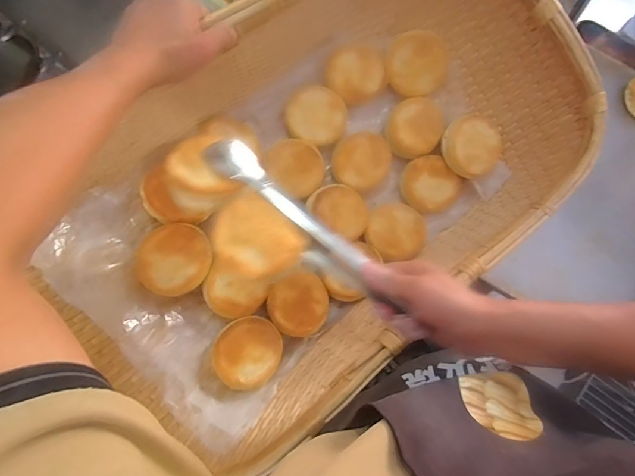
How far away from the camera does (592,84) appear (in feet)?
1.696

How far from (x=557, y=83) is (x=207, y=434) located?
0.709 m

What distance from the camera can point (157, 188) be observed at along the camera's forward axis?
0.527 m

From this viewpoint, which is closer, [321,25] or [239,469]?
[239,469]

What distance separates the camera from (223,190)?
0.426 metres

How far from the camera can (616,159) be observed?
2.561 feet

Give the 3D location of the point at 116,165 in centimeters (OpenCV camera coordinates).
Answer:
(-28.4, -10.4, 55.3)

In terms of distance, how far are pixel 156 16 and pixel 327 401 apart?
1.543ft

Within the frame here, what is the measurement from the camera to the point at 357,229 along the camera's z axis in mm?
624

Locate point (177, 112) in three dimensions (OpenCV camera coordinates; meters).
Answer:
(-0.195, -0.177, 0.541)

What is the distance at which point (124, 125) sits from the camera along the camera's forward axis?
51.1 cm

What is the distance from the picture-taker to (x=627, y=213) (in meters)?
0.763

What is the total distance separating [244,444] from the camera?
476 mm

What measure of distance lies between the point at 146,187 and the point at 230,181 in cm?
17.5

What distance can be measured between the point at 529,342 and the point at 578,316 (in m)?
0.047

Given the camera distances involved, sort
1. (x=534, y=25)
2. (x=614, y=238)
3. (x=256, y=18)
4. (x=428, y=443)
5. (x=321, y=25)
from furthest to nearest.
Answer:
(x=614, y=238), (x=321, y=25), (x=534, y=25), (x=256, y=18), (x=428, y=443)

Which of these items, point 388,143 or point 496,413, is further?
point 388,143

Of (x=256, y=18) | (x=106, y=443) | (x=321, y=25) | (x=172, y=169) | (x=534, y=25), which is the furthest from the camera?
(x=321, y=25)

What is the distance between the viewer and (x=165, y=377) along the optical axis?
0.495 metres

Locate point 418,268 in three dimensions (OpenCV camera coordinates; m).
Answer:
(0.104, 0.031, 0.384)

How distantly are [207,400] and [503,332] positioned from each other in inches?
15.46

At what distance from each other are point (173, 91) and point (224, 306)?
0.302m

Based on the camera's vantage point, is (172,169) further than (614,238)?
No
